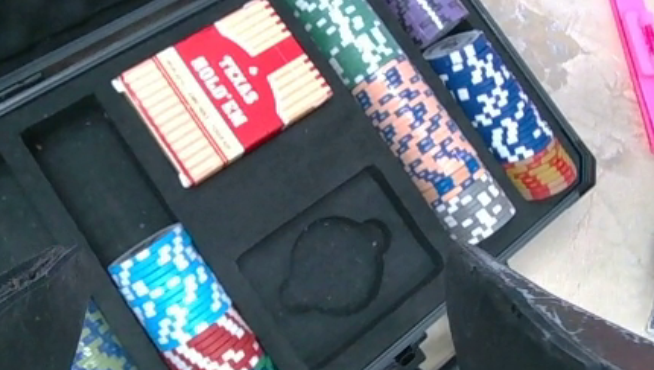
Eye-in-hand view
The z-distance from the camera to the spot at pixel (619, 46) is 48.7 cm.
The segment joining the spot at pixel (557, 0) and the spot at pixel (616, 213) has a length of 15.9 cm.
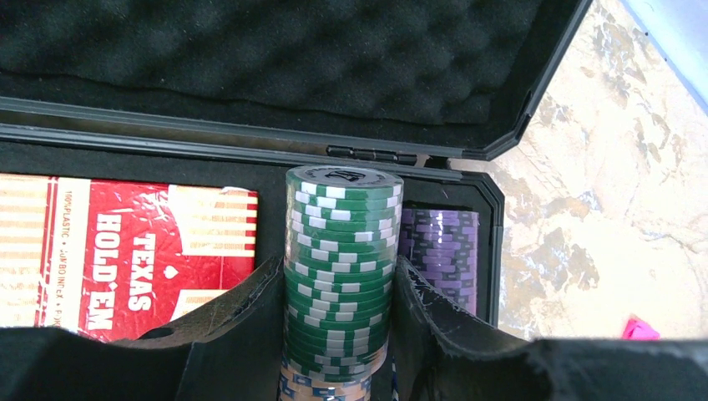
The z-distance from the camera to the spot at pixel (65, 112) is 12.8 cm.
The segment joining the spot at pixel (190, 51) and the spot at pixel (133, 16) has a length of 2.1 cm.
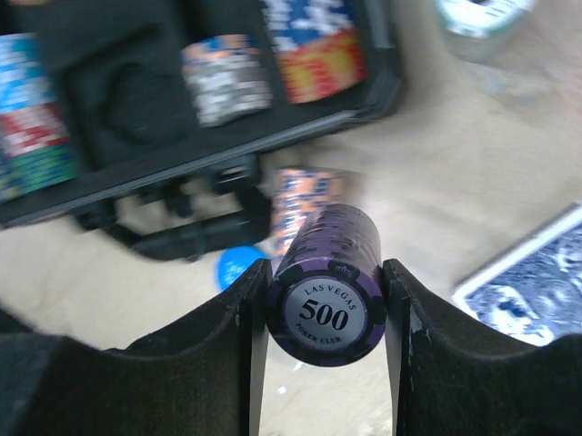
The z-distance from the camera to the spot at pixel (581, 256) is 18.8 cm.
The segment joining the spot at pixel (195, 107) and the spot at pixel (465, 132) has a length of 15.4 cm.
